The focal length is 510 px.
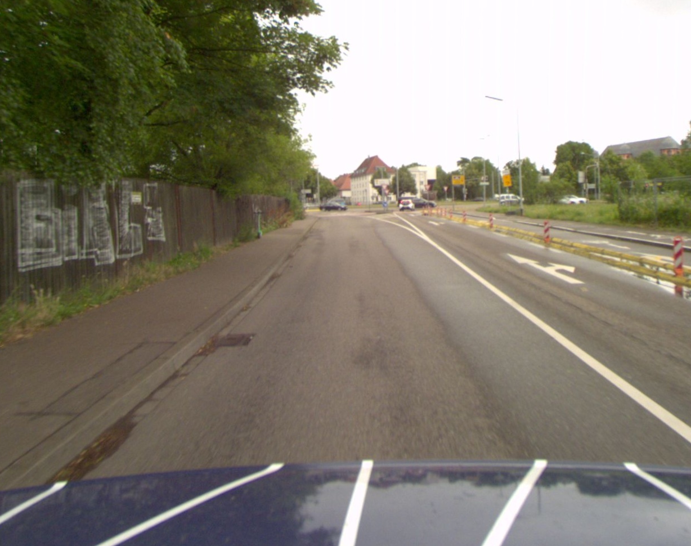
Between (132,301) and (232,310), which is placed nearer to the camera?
(232,310)

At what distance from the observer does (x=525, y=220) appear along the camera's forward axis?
31723 mm

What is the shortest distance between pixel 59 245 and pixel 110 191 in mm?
1210

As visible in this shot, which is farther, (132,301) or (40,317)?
(132,301)

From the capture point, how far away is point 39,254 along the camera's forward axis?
7.45 meters

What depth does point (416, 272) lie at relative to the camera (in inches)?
467

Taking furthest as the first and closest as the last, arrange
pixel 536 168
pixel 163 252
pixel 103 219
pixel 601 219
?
1. pixel 536 168
2. pixel 601 219
3. pixel 163 252
4. pixel 103 219

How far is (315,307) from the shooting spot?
27.9 feet

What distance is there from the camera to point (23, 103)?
696 centimetres

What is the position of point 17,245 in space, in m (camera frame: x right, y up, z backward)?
(-4.31, 0.39, -6.99)

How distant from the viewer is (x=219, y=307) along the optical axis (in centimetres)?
826

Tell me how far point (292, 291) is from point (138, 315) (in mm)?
3051

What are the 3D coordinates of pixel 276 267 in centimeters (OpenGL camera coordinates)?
(-171, 19, -1310)

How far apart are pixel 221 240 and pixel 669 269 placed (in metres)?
13.5

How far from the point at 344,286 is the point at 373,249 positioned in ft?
25.0

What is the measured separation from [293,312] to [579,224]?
20.8 metres

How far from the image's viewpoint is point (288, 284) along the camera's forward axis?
430 inches

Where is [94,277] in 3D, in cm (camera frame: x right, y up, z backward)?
(-415, -4, -882)

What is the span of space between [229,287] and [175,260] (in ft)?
11.3

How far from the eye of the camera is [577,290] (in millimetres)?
8889

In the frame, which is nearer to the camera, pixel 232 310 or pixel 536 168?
pixel 232 310

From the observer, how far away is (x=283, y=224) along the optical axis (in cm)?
3110

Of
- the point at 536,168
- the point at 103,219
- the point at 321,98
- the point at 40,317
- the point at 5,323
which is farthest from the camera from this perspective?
the point at 536,168
